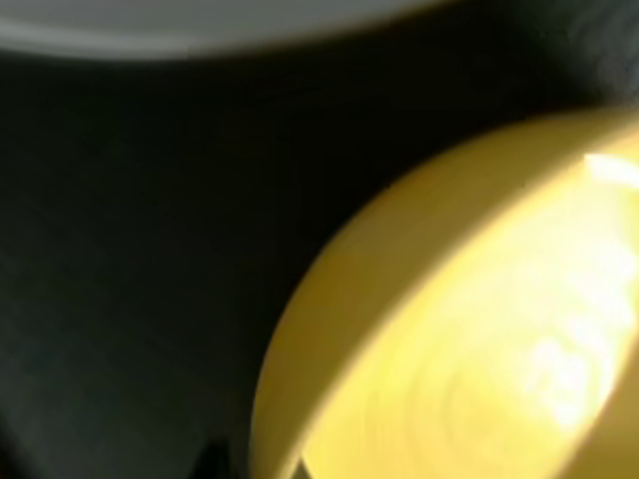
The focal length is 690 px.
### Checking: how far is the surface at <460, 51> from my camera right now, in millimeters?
approx. 108 millimeters

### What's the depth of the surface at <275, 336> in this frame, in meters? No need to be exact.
approx. 0.11 meters

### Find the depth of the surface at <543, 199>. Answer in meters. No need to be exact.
approx. 0.11 meters

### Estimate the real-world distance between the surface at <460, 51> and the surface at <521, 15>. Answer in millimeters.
approx. 11 millimeters

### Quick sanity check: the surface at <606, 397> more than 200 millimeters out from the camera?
no

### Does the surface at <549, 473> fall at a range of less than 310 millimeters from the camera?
yes

